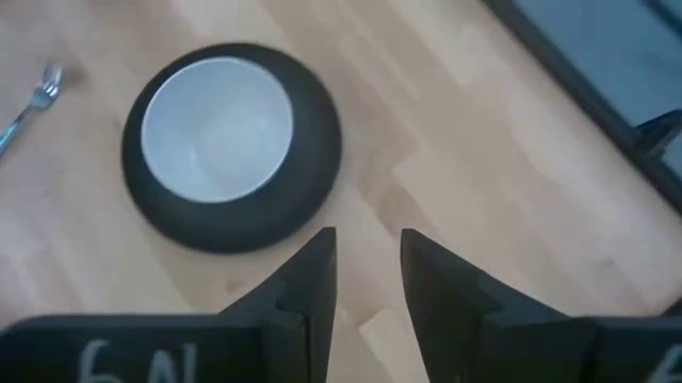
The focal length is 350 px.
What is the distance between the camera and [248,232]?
0.37 meters

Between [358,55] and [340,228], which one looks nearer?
[340,228]

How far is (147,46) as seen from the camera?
45.1 cm

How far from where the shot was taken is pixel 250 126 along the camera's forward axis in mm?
402

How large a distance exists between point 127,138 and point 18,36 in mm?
245

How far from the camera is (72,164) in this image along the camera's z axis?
1.372 feet

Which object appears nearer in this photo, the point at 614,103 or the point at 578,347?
the point at 578,347

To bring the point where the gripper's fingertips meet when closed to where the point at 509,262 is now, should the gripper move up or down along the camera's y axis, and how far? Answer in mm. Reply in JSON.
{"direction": "down", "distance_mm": 64}

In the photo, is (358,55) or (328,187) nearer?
(328,187)

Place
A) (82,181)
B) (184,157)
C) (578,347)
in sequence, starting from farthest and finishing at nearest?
(82,181) > (184,157) > (578,347)

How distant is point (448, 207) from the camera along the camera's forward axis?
408 millimetres

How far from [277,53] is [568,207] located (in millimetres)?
394

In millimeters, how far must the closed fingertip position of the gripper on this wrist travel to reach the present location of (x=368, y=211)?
300

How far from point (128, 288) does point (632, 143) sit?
0.61 meters

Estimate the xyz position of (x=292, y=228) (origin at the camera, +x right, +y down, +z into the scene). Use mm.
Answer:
(-52, 41, 375)

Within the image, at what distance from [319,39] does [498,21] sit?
9.46 inches

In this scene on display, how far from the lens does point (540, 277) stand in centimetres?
39.2

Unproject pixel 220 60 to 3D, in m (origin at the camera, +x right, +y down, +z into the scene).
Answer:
(-0.125, -0.136, 0.357)

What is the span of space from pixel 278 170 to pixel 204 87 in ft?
0.40

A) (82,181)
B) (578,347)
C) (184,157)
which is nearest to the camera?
(578,347)

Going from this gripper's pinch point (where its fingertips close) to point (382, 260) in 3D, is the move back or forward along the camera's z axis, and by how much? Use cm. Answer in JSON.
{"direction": "forward", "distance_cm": 28.8}

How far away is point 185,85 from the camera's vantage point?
364 millimetres

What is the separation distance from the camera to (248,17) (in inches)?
18.06

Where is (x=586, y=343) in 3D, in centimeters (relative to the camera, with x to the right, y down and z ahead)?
(2.7, 1.7, 3.8)

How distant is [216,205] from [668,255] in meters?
0.52

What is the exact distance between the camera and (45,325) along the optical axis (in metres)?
0.03

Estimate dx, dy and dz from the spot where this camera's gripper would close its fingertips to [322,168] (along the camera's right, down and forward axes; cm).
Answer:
(-3.0, -4.3, 27.3)
